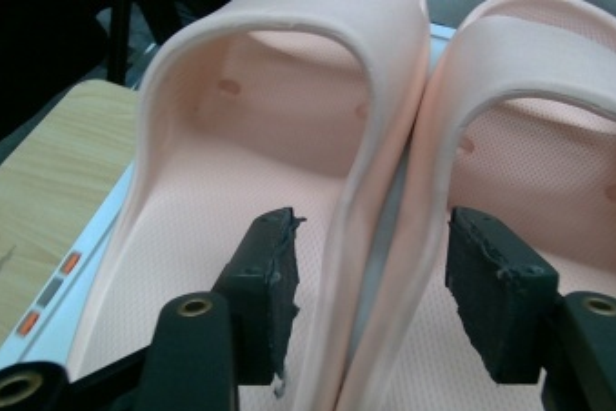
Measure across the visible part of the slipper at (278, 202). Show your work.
Physical span ≈ 9.4 cm
Opposite edges: (136, 162), (373, 229)
Apparent span = √((373 - 136)² + (229 - 162)²) = 246 px
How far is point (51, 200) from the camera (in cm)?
37.3
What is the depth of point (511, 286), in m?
0.070
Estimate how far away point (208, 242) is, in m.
0.152
